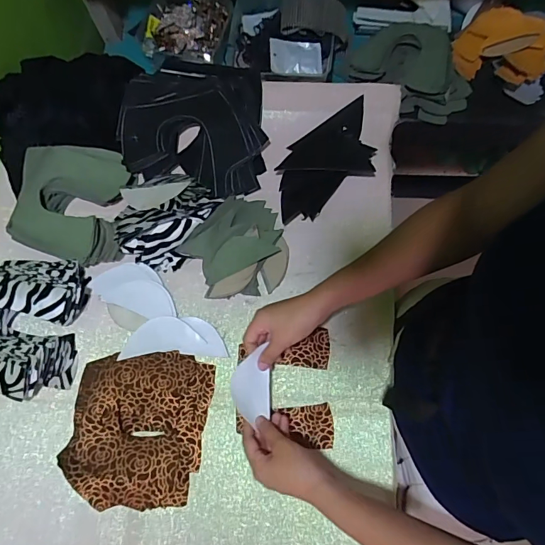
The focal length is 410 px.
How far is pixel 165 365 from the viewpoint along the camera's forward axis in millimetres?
545

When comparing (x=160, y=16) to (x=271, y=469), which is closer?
(x=271, y=469)

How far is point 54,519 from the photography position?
505 millimetres

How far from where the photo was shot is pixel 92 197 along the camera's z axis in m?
0.619

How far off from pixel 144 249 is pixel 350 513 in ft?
1.341

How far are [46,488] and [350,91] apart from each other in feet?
2.314

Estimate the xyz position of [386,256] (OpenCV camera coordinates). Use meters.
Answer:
(0.127, -0.018, 0.457)

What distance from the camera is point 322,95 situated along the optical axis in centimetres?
66.7

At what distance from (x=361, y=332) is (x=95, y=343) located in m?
0.366

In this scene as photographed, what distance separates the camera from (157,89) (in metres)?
0.651

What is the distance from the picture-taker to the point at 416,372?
1.377ft

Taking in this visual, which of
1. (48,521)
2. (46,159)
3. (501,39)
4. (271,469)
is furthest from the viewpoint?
(501,39)

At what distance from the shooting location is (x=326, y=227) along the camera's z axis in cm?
60.9

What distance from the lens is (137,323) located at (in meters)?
0.573

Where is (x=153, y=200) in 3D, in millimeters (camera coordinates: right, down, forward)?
(-164, -99, 575)

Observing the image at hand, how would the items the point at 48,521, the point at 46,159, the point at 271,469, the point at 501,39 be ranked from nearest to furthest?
the point at 271,469 → the point at 48,521 → the point at 46,159 → the point at 501,39

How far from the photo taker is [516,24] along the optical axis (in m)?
0.781

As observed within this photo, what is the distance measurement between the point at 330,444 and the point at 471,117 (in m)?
0.661

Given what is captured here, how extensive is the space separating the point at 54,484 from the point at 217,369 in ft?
0.800

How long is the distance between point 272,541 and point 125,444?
21.4 cm

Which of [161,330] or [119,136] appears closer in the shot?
[161,330]

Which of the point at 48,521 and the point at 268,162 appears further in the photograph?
the point at 268,162

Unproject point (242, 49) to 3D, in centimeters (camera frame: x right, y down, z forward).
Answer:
(-5.8, -43.5, 82.2)
